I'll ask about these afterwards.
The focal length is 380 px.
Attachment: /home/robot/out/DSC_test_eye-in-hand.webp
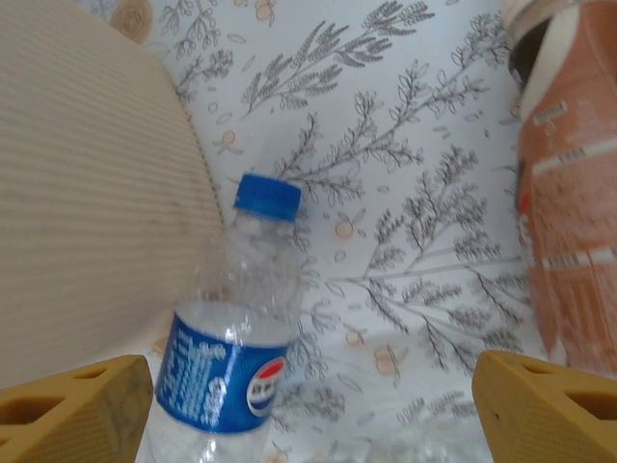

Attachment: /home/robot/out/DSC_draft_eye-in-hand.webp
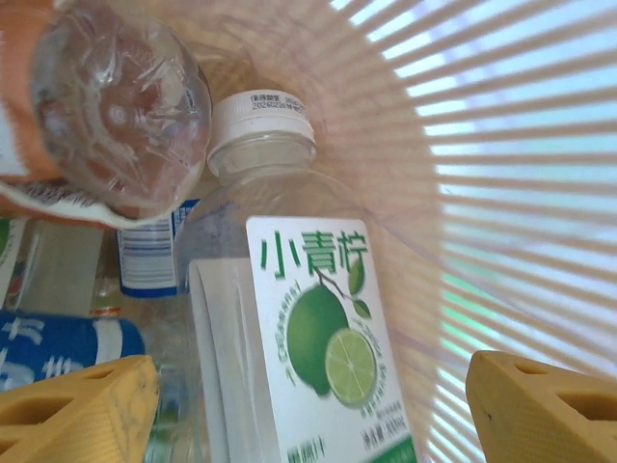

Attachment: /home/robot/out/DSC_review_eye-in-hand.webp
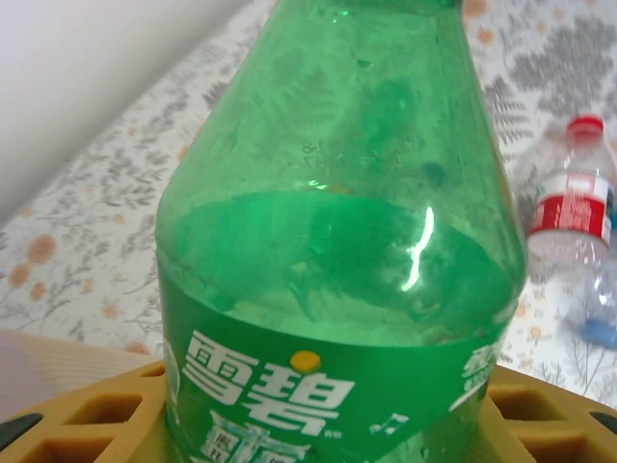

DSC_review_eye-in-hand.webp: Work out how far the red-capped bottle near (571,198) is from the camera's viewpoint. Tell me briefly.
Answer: That's 33.6 cm.
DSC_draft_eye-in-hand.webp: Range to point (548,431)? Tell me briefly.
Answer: Looks like 6.4 cm.
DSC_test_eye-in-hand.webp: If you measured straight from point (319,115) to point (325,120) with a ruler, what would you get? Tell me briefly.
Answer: My estimate is 0.4 cm.
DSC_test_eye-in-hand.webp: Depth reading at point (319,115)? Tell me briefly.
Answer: About 20.1 cm.
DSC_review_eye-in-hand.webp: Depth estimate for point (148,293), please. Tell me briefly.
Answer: Looks like 44.0 cm.
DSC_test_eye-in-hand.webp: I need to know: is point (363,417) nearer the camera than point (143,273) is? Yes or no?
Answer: no
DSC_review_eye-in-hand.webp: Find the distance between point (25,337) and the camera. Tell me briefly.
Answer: 23.9 cm.
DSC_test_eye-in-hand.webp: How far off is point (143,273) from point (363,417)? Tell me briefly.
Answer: 12.7 cm or so.
